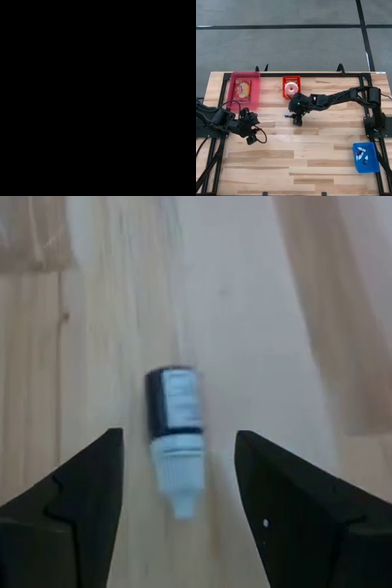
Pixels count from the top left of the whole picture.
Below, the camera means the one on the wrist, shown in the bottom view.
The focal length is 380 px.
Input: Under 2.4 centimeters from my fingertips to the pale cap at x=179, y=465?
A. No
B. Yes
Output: B. Yes
